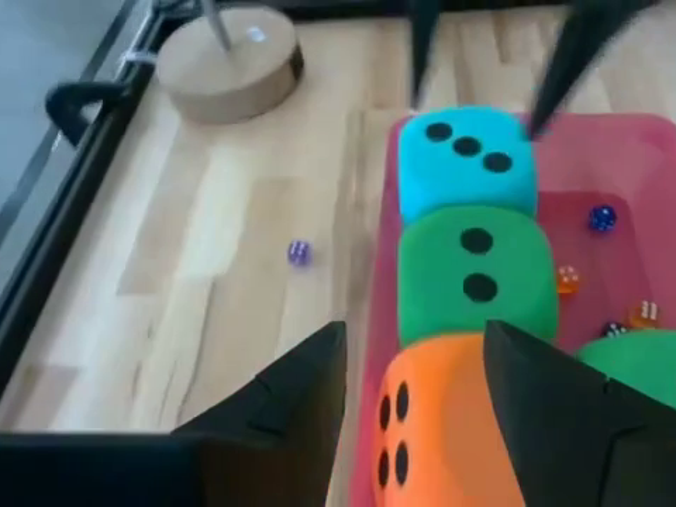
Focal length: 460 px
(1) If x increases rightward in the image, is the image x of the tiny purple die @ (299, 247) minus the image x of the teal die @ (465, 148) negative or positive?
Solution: negative
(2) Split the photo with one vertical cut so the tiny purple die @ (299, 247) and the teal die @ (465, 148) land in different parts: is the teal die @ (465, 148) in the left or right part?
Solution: right
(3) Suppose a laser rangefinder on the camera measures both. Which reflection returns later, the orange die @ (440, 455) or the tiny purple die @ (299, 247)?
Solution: the tiny purple die
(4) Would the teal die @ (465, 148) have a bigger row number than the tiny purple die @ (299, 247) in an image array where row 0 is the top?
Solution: no
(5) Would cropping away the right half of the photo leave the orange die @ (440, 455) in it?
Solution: no
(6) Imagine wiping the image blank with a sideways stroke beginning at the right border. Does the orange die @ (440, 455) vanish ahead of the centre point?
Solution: yes
